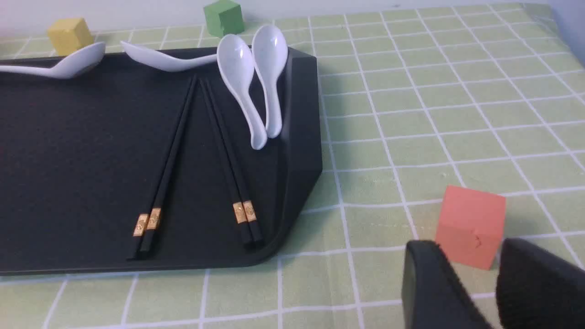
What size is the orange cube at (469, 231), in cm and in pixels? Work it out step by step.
Actual span ~ 4.8 cm
Edges: (462, 264), (479, 191)
Span in pixels = sqrt((479 - 462)**2 + (264 - 191)**2) = 75 px
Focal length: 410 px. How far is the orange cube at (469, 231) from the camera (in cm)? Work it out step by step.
Depth = focal length * actual span / span in pixels = 410 * 4.8 / 75 = 26.2 cm
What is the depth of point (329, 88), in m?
0.44
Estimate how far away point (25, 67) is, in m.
0.48
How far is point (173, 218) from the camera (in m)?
0.32
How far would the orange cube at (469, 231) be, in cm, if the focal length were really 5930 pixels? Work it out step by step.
Depth = focal length * actual span / span in pixels = 5930 * 4.8 / 75 = 379.5 cm
